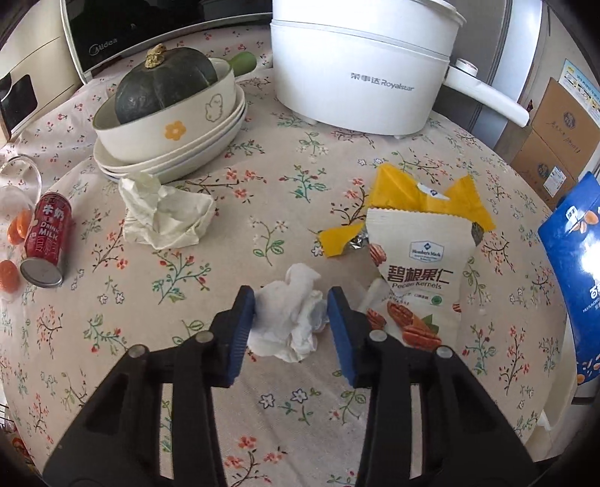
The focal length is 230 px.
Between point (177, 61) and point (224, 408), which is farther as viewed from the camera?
point (177, 61)

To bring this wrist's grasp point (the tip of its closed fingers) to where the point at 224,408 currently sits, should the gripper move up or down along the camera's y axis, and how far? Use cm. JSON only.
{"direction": "down", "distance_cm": 6.4}

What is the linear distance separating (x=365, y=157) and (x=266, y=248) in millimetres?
139

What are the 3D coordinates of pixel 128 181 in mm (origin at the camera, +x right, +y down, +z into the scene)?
(-85, -28, 96)

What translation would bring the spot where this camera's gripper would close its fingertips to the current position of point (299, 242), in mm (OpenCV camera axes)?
(6, -30, 29)

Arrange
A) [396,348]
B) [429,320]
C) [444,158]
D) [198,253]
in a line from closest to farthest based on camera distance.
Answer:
[396,348] → [429,320] → [198,253] → [444,158]

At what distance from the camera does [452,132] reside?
26.9 cm

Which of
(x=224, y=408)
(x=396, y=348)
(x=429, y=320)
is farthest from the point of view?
(x=429, y=320)

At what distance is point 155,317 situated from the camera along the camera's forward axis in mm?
128

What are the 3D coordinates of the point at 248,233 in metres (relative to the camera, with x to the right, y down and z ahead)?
(-0.030, -0.002, 0.163)

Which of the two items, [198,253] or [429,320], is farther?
[198,253]

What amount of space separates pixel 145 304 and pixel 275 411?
0.362ft

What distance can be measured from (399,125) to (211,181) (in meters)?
0.20

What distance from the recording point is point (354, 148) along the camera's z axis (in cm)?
21.7

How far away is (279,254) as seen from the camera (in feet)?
0.51

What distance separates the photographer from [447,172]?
0.690 ft

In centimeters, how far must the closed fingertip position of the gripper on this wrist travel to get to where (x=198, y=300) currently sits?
6.0

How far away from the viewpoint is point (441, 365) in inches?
2.21

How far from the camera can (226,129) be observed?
0.589 feet

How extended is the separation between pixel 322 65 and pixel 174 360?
0.785 feet

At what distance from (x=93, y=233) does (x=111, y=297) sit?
7.9 centimetres

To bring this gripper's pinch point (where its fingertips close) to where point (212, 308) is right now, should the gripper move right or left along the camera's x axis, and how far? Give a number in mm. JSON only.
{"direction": "left", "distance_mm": 49}

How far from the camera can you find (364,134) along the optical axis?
0.23 meters

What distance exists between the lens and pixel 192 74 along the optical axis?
13.7cm

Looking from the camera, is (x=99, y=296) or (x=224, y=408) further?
(x=99, y=296)

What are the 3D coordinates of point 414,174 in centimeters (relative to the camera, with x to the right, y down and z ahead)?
(12.6, -6.2, 20.4)

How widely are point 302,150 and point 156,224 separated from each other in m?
0.15
